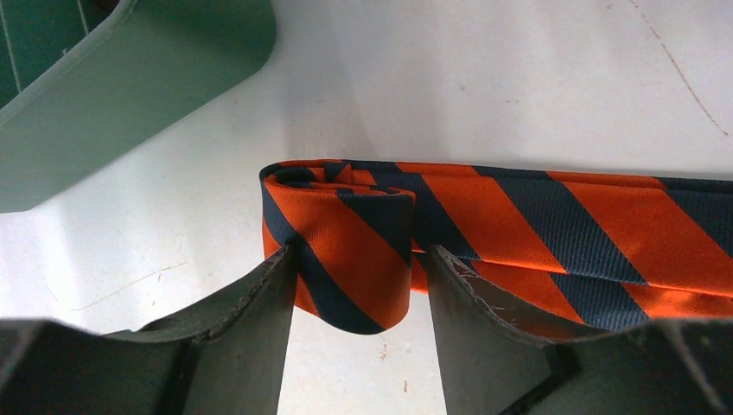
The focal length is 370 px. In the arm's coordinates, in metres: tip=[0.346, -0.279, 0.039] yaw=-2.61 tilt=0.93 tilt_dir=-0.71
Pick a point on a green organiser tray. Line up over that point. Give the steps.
Green organiser tray: at (98, 86)
Going straight down, the gripper lands at: (363, 252)
Offset right in the picture ≈ -0.111 m
Offset up in the picture ≈ 0.071 m
Picture right, in the arm's axes = (cos(yaw), sin(yaw)) = (cos(-2.61), sin(-2.61)) = (-0.862, -0.507)
Picture up, in the arm's axes = (-sin(yaw), cos(yaw)) = (0.507, -0.862)
Move = offset right × picture right + offset up × picture up = -0.111 × (-0.862, -0.507) + 0.071 × (0.507, -0.862) = (0.132, -0.005) m
New position = tip + move = (0.346, -0.279) + (0.132, -0.005) = (0.478, -0.284) m
Distance to move = √(0.132² + (-0.005)²) = 0.132 m
Lined up to begin with (within 0.02 m)? 0.132 ≥ 0.02, so no
